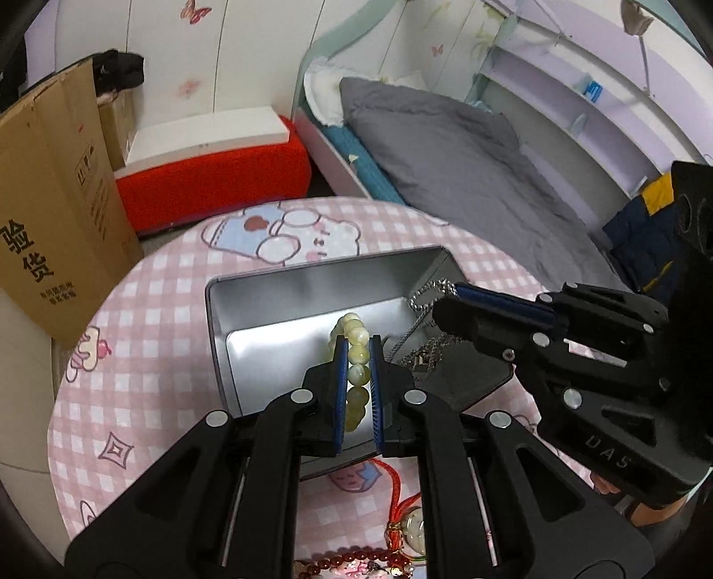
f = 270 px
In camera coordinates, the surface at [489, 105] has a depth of 1448mm.
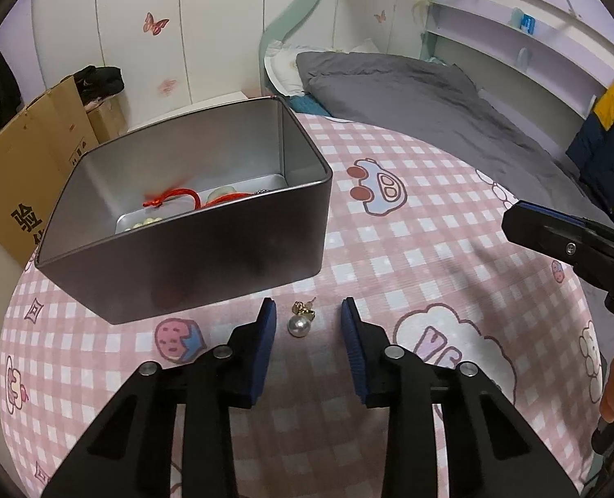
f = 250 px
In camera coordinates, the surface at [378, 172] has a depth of 201mm.
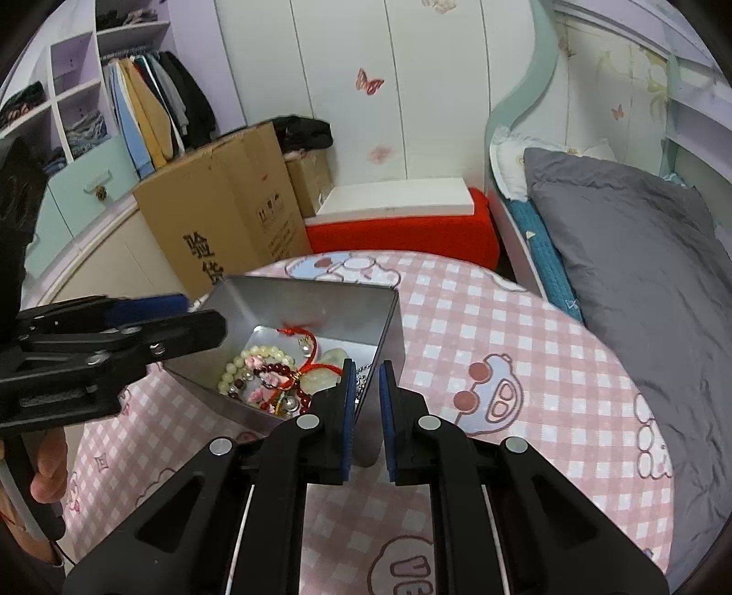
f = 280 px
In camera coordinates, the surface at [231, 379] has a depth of 211mm.
